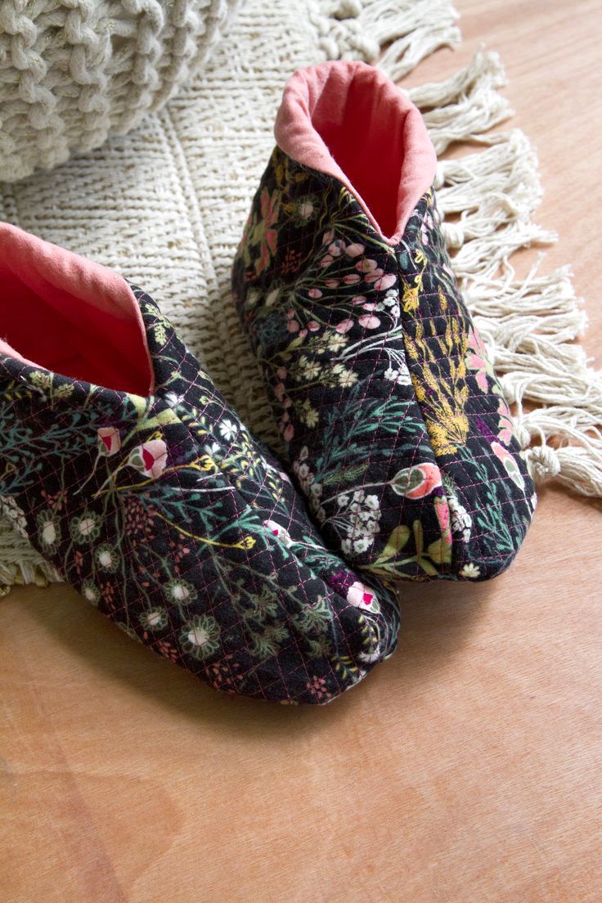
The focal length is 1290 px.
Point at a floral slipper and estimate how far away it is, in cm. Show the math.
Position in the image: (377, 339)
Edge pixels: (305, 72), (438, 574)
Size in the image = sqrt((438 - 305)^2 + (574 - 72)^2) = 519 px
True size: about 22.0 cm
Distance from the camera = focal length * true size / size in the image = 1290 * 22.0 / 519 = 54.7 cm
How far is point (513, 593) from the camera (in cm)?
56.7
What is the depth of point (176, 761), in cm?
53.5
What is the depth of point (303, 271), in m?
0.57
